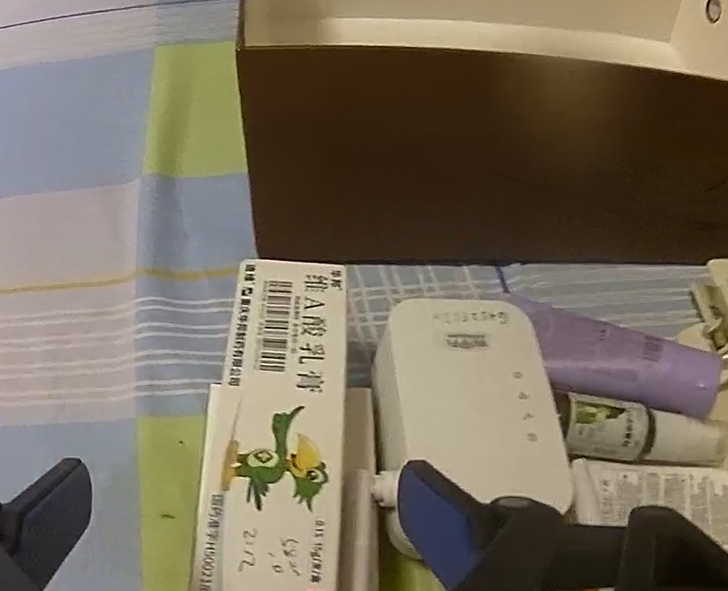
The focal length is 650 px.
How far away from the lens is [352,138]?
9.93 inches

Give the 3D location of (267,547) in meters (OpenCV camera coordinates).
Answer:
(-0.025, 0.068, 0.166)

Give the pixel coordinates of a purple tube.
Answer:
[627, 353]

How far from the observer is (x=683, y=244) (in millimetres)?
317

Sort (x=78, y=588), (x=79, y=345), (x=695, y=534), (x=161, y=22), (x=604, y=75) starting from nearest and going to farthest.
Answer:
(x=695, y=534) → (x=78, y=588) → (x=604, y=75) → (x=79, y=345) → (x=161, y=22)

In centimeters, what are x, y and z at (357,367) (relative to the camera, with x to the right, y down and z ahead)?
(-0.2, 3.0, 27.8)

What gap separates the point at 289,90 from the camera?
233mm

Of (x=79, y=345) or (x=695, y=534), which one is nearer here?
(x=695, y=534)

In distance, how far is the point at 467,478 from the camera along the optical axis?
0.639 ft

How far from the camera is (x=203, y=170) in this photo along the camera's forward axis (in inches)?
13.65

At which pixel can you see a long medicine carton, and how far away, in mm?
(271, 447), 185 mm

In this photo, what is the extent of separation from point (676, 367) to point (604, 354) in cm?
3.3

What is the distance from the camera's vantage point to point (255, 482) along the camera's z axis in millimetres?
177

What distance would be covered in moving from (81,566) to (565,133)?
25.5 cm

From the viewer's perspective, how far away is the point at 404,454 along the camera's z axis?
19.7cm

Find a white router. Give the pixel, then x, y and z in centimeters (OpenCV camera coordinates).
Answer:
(471, 404), at (3.6, 3.5, 21.2)

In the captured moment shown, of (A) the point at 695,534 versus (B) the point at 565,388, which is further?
(B) the point at 565,388

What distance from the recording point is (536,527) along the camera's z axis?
96 millimetres

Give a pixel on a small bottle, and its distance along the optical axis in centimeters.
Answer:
[646, 430], 24.6 centimeters

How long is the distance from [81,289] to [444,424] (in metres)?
0.186

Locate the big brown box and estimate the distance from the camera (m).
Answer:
(550,152), 0.263 m

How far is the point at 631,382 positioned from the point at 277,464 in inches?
6.28

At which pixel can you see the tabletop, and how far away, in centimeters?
(20, 247), 30.2 centimeters
